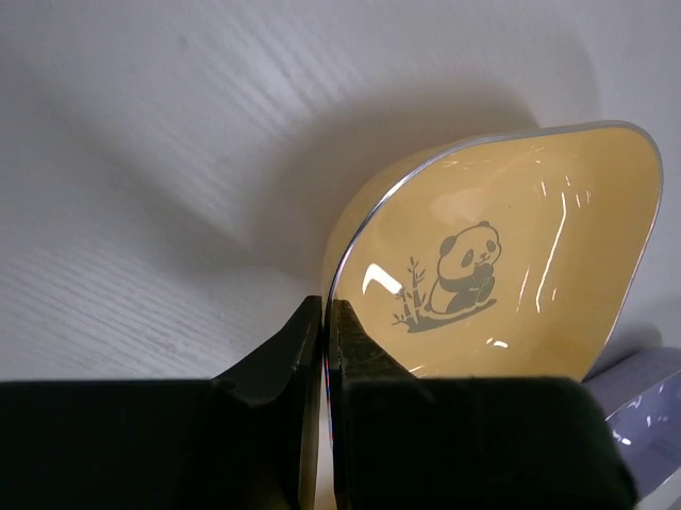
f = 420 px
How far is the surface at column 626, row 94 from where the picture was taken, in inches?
7.1
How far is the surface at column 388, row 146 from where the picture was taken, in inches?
5.8
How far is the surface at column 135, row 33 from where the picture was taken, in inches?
4.1
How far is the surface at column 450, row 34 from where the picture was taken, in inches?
5.4
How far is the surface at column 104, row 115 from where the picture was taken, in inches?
4.3
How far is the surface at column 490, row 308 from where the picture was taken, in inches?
7.6
